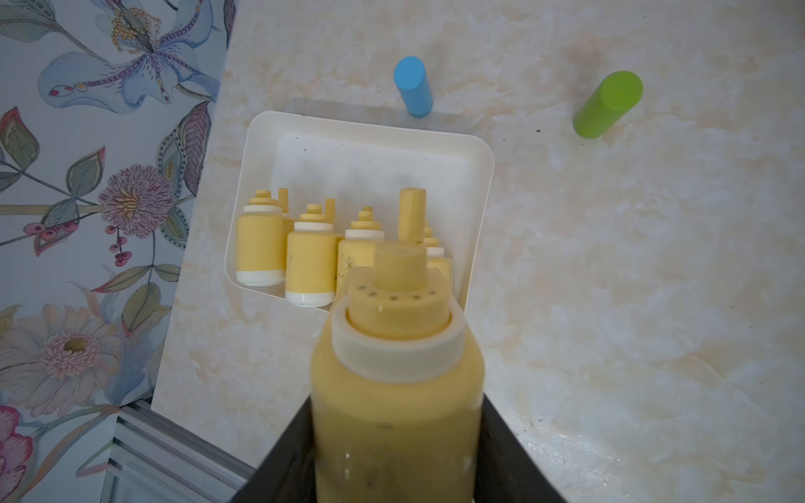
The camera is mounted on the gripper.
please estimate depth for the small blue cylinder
Around 0.256 metres.
